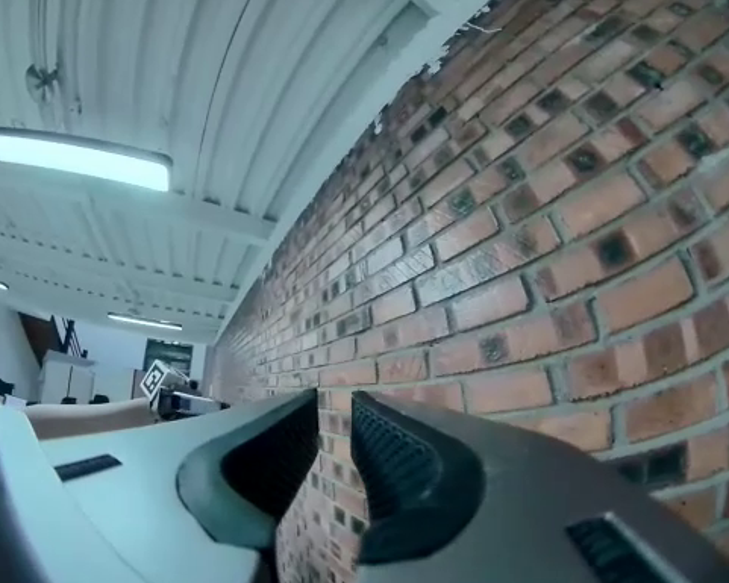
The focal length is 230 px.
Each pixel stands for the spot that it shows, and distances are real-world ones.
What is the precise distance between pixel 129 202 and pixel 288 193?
1.131 m

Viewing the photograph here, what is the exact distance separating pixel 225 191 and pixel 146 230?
94.9 centimetres

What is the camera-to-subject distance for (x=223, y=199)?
134.9cm

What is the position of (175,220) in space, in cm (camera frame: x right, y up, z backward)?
(-129.5, 48.9, -121.7)

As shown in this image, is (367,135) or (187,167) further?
(187,167)

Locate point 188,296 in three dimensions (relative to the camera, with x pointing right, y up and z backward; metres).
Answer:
(-2.210, -0.081, -2.397)

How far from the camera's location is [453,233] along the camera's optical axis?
368 mm

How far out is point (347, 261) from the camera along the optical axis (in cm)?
60.5

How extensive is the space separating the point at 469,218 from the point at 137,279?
3.205 metres

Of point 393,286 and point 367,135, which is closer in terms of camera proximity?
point 393,286

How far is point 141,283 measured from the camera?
1.955 meters

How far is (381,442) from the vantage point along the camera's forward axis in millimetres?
80

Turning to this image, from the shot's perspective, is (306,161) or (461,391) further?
(306,161)

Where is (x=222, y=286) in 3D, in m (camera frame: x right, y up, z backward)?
(-1.708, 0.041, -2.435)

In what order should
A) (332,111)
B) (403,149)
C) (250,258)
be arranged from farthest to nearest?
(250,258), (332,111), (403,149)

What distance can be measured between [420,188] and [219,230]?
4.957ft

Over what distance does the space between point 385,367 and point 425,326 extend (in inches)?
4.49

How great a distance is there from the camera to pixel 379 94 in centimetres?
64.7

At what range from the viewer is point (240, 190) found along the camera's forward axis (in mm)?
1312

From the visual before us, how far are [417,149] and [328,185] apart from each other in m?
0.451

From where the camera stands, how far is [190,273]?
209.9 cm

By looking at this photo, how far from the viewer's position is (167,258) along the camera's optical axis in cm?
179.3

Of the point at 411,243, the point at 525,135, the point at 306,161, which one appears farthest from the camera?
the point at 306,161
